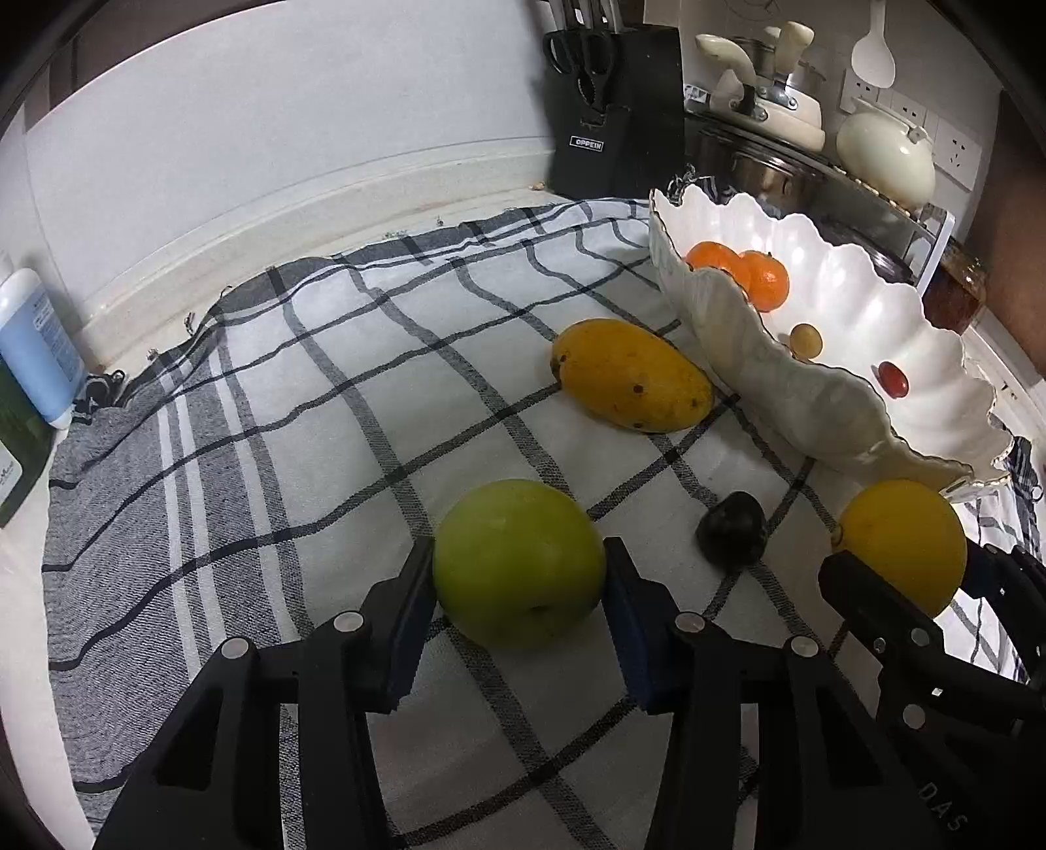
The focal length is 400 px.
1. the green apple, width
In inches, please. A rough figure will do.
about 2 inches
2. If I drew a straight line from the mango at 622,373 to the small dark fruit at 731,535, how long would it be? In inches, please. A rough figure will do.
about 3 inches
3. I need to know which of the mango and the green apple is farther from the camera.
the mango
4. Compute the depth of the small dark fruit at 731,535 in camera coordinates. In inches, please. A rough figure will do.
about 5 inches
